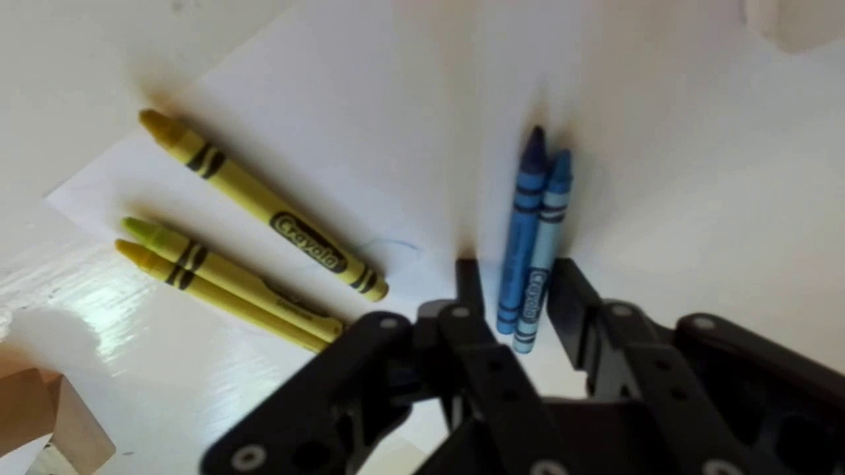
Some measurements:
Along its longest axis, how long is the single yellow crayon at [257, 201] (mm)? 91 millimetres.
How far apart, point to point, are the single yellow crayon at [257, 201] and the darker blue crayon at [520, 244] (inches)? 3.2 inches.
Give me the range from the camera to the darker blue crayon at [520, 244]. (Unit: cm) 15.4 centimetres.
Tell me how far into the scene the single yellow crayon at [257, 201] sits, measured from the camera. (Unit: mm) 136 millimetres.
